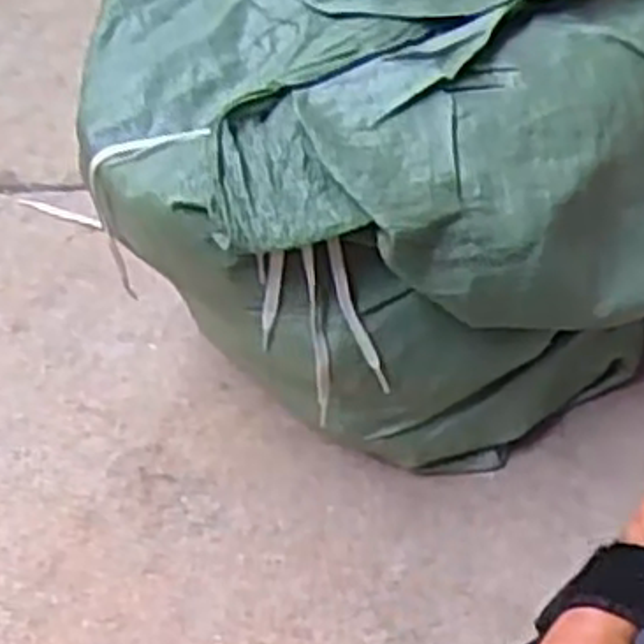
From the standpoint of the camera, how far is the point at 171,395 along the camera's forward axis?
994 mm

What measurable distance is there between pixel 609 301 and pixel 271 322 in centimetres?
24.3

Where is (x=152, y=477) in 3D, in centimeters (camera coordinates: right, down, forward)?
(-13.7, 12.7, 94.1)

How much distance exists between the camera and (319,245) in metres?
0.733

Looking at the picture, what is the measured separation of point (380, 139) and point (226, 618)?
0.371m

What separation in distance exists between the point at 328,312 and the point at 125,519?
0.276 metres

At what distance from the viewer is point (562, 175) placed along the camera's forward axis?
75.9cm

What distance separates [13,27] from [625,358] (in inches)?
35.30

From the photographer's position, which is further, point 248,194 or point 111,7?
point 111,7

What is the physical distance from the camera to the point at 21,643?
86.2 cm

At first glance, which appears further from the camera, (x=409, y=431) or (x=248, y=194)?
(x=409, y=431)

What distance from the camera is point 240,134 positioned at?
752 millimetres

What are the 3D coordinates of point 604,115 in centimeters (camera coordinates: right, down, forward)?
(20.2, -14.8, 78.3)

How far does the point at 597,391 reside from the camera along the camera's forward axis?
90.7 cm

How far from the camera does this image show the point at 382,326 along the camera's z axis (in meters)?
0.776

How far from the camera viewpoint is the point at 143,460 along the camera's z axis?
3.132 feet

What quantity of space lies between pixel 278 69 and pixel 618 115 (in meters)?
0.254

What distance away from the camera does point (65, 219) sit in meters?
1.165

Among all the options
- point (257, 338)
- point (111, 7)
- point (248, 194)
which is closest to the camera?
point (248, 194)

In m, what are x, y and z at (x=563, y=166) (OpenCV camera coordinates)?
(0.168, -0.108, 0.763)

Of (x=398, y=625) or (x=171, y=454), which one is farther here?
(x=171, y=454)

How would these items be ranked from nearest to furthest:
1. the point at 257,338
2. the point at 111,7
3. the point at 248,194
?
the point at 248,194 < the point at 257,338 < the point at 111,7

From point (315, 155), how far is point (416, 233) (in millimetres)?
89
